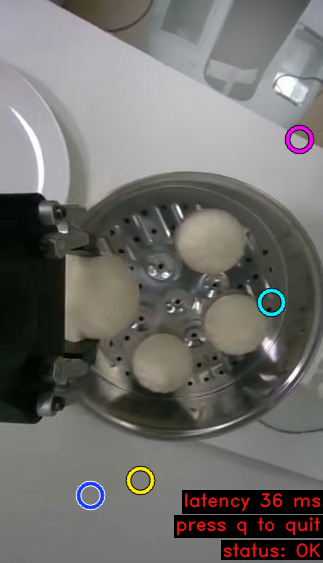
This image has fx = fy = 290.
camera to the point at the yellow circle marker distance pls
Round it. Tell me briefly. It's 24 in away.
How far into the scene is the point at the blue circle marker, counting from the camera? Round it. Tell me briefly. Roughly 24 in.
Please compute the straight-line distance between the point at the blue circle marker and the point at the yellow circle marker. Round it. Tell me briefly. That's roughly 4 in.
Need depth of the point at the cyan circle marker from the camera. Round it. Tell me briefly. It's 15 in away.
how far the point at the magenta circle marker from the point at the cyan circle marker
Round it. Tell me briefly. It comes to 11 in.
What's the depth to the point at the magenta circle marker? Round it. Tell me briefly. About 19 in from the camera.
